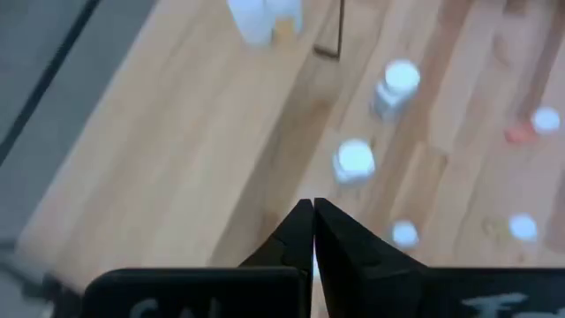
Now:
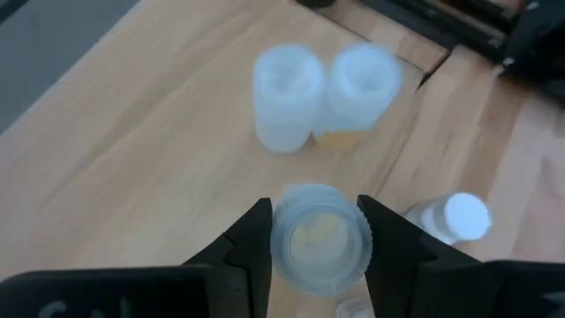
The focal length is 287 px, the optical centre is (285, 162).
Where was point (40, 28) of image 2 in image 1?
[96, 46]
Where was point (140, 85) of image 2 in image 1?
[181, 29]
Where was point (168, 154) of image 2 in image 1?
[200, 60]
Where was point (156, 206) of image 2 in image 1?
[199, 85]
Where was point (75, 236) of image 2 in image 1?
[164, 105]
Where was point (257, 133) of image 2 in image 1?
[244, 39]
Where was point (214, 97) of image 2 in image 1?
[219, 27]
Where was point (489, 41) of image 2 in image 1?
out of view
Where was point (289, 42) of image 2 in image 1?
out of view
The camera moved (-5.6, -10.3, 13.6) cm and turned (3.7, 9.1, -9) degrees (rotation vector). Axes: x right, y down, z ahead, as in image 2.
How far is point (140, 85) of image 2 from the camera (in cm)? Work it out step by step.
In image 1: (181, 29)
Lens distortion: small
Without the rotation = (181, 29) rotated by (-3.7, -9.1, 9) degrees = (152, 24)
Shift in y = 24 - 85 = -61 px
Pixels from centre = 24 - 162 = -138 px
Depth = (focal length * move down - pixels from centre * move ahead) / shift = (287 * (-10.3) - (-138) * 13.6) / (-61) = (-2956.1 - (-1876.8)) / (-61) = -1079.3 / (-61) = 17.7 cm
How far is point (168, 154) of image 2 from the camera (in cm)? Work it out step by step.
In image 1: (200, 60)
Lens distortion: small
Without the rotation = (200, 60) rotated by (-3.7, -9.1, 9) degrees = (167, 59)
Shift in y = 59 - 154 = -95 px
Pixels from centre = 59 - 162 = -103 px
Depth = (focal length * move down - pixels from centre * move ahead) / shift = (287 * (-10.3) - (-103) * 13.6) / (-95) = (-2956.1 - (-1400.8)) / (-95) = -1555.3 / (-95) = 16.4 cm
